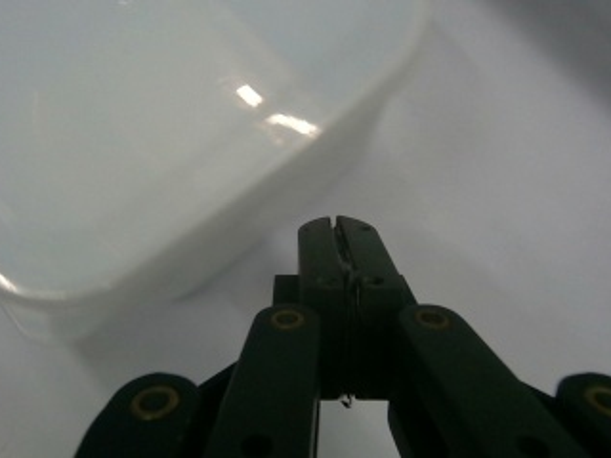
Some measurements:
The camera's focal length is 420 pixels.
(1) Depth reading at the point at column 186, row 231 (cm)?
Solution: 14.8
(2) What's the camera depth reading for the point at column 151, row 182 (cm)?
Solution: 15.2
(3) Checking: how far is the point at column 558, row 323 from my camera right now (cm)?
Solution: 14.1
(4) Give the depth of the point at column 405, row 100 relative to the camera. Use cm.
Solution: 15.9
